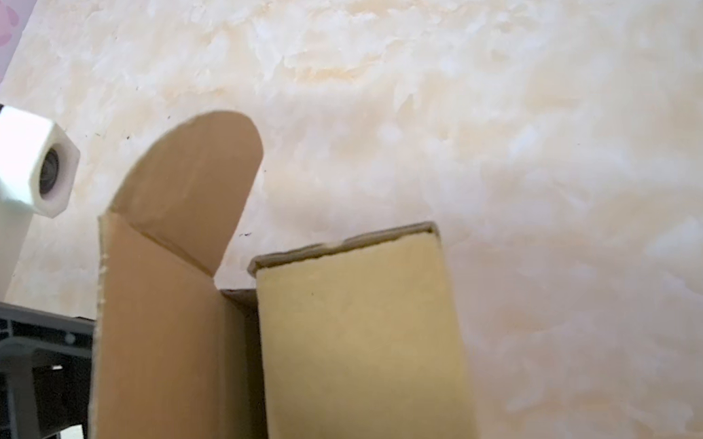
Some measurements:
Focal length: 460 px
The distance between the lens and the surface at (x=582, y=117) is 28 cm.
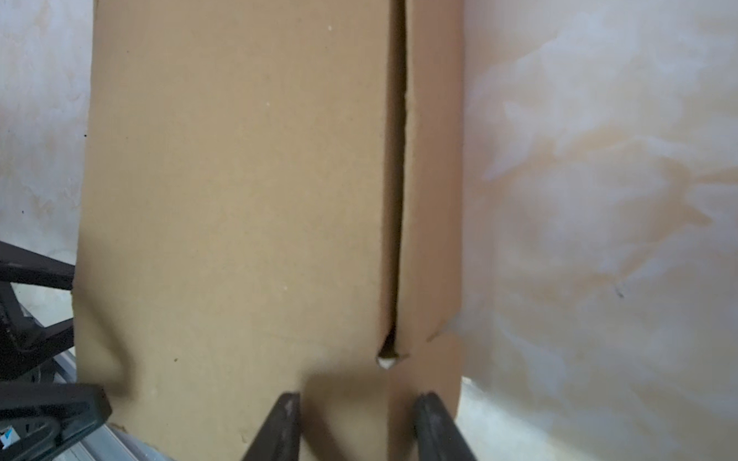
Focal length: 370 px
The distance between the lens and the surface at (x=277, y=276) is 10 cm.
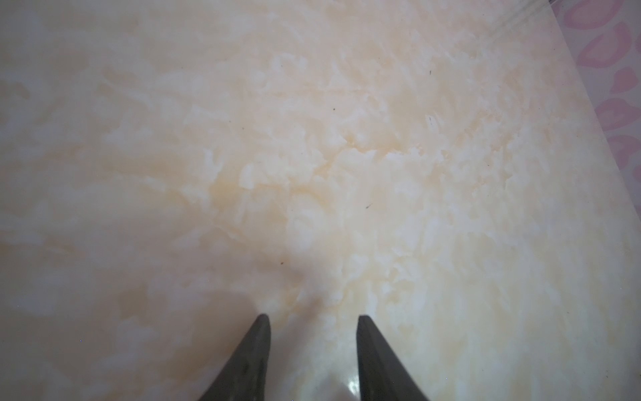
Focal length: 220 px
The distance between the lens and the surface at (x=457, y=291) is 15 cm.
